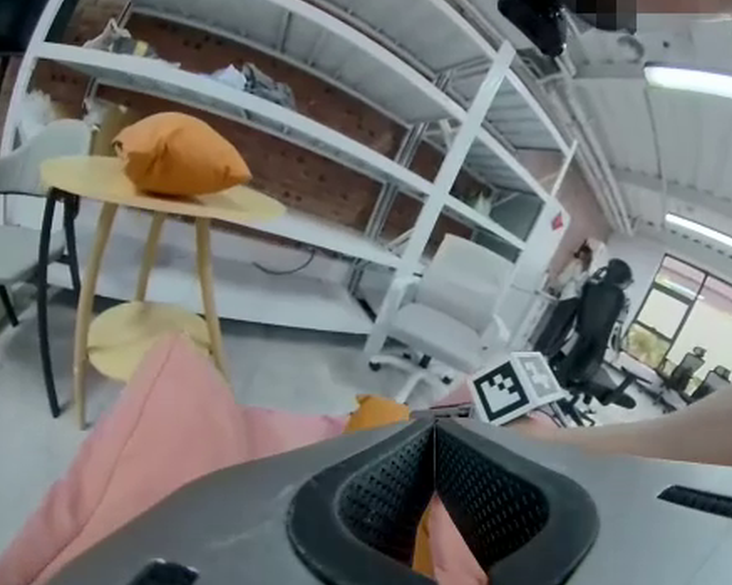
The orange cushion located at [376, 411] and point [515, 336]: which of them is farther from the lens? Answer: Point [515, 336].
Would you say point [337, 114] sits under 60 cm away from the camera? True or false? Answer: False.
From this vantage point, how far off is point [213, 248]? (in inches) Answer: Approx. 61.8 in.
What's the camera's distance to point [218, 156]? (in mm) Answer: Approx. 339 mm.
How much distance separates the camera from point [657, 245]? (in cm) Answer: Approx. 277.6 cm.
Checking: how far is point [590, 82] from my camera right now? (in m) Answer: Approx. 1.232 m.
